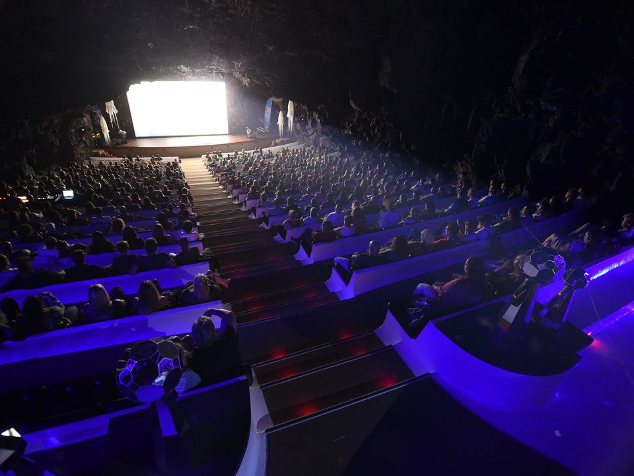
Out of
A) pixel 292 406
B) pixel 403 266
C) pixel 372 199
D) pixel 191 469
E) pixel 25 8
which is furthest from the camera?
pixel 25 8

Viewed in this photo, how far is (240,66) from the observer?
18.4 meters

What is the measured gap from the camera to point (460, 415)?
3.39 metres

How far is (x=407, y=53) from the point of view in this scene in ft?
41.3

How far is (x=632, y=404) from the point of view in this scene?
3.61m

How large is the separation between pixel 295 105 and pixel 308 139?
10.6 feet

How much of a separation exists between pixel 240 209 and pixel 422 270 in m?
7.35

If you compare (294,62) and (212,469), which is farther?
(294,62)

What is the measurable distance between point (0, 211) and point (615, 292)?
14647 mm

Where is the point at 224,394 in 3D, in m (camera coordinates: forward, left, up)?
(2.86, 0.90, -1.50)

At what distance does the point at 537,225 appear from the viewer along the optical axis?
735 cm

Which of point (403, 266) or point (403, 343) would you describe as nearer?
point (403, 343)

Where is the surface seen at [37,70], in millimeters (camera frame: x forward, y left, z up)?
(13352, 12691, 7596)

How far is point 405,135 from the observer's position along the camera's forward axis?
15.7m

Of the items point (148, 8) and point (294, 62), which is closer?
point (148, 8)

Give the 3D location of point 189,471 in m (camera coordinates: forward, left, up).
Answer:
(2.47, 1.07, -1.94)

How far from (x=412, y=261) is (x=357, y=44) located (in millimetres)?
12196

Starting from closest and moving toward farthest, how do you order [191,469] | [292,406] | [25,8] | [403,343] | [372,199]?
1. [191,469]
2. [292,406]
3. [403,343]
4. [372,199]
5. [25,8]

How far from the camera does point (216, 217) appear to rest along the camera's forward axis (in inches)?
408

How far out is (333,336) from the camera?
4.63 m

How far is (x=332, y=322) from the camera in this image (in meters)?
4.88

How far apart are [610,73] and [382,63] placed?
8.16m

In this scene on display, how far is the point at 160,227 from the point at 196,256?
4.62 ft
